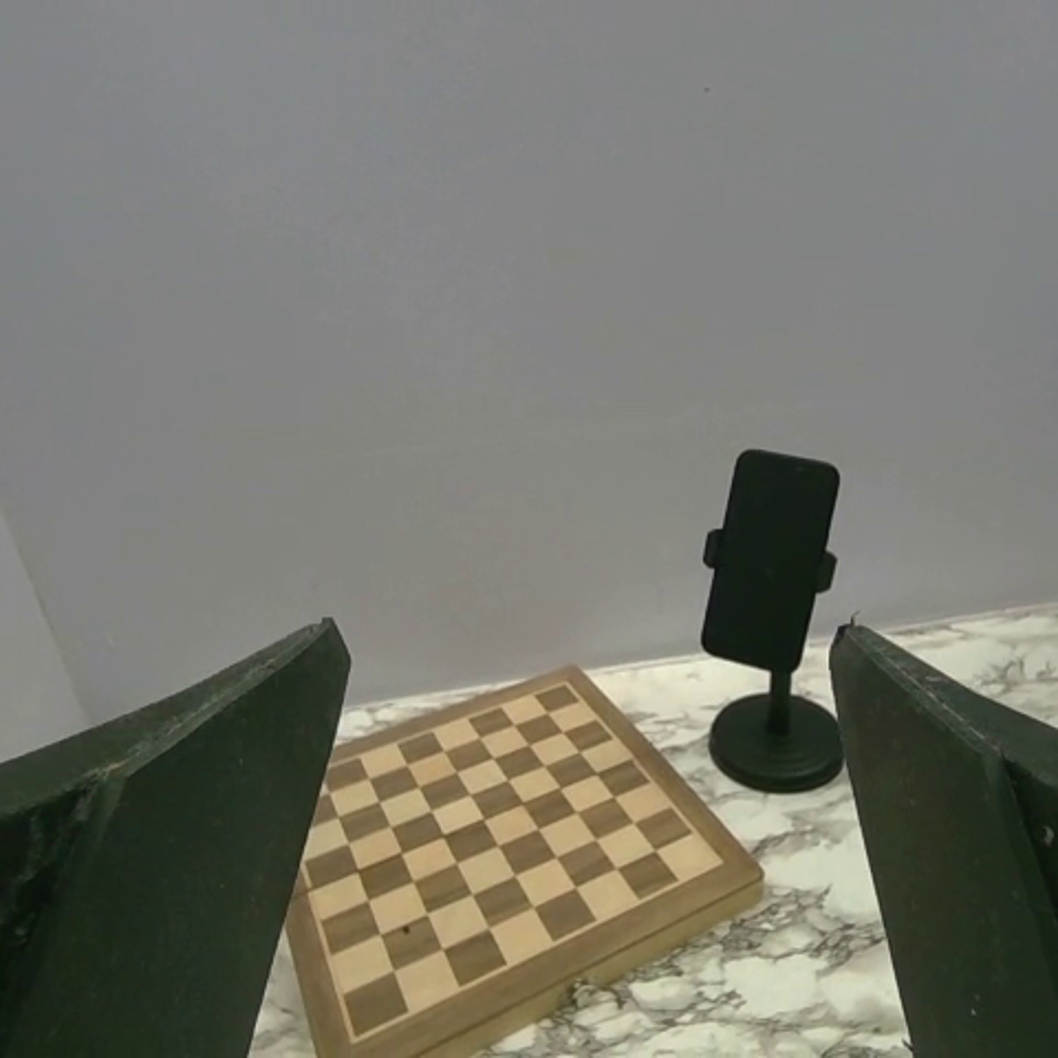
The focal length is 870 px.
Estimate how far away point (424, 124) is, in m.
0.611
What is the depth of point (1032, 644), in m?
0.833
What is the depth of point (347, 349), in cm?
66.6
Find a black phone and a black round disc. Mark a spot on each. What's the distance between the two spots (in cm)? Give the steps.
Black phone: pixel (765, 556), depth ≈ 58.0 cm
Black round disc: pixel (790, 761), depth ≈ 67.8 cm
Difference across the image ≈ 16.7 cm
Depth difference = 67.8 - 58.0 = 9.8 cm
Straight-line distance = sqrt(difference across the image^2 + depth difference^2) = sqrt(16.7^2 + 9.8^2) = 19.4 cm
